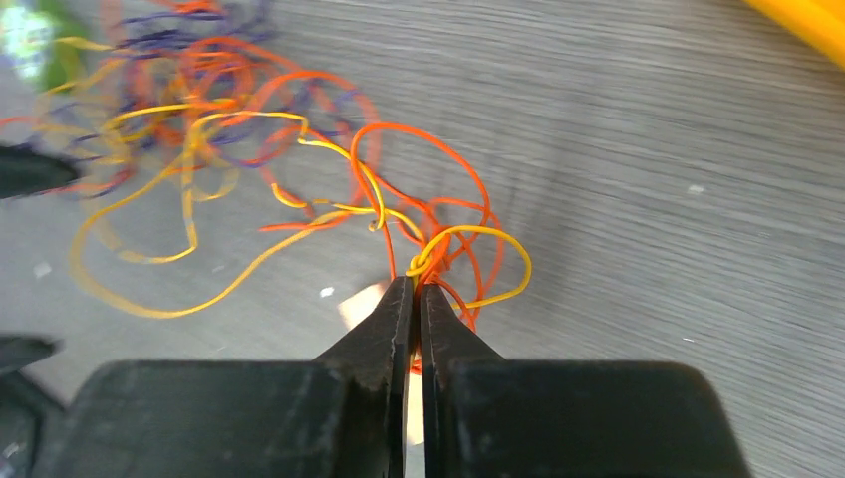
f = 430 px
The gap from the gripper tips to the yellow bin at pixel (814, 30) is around 5.3 inches.
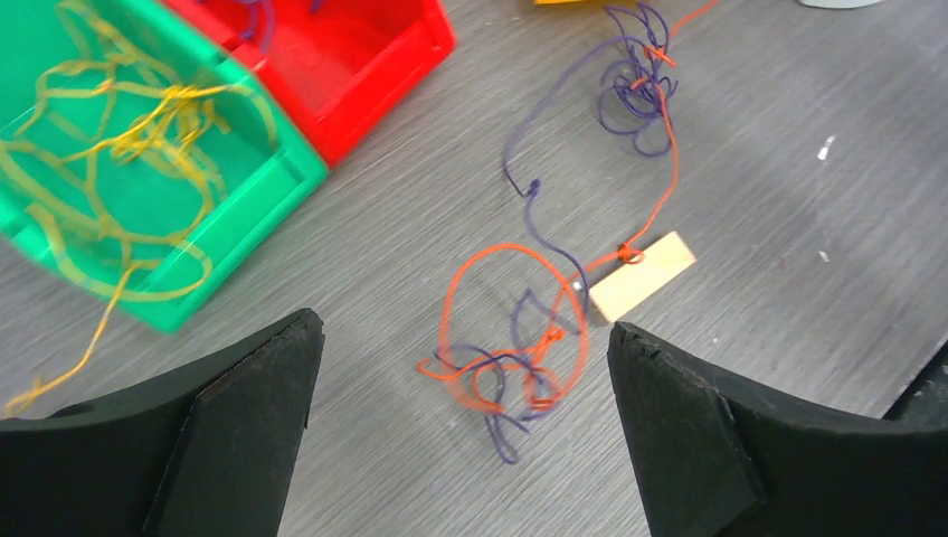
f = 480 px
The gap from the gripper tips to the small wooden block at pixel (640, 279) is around 7.3 inches.
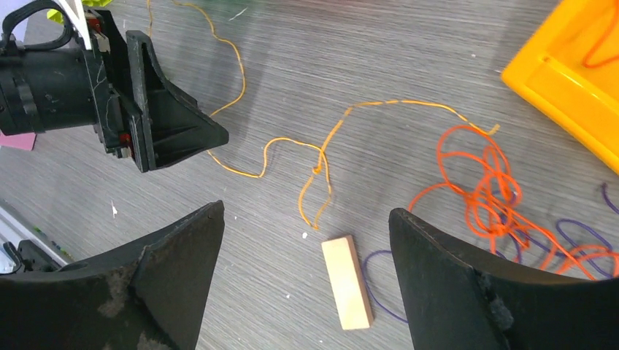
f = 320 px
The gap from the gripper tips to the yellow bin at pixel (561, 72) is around 6.6 inches.
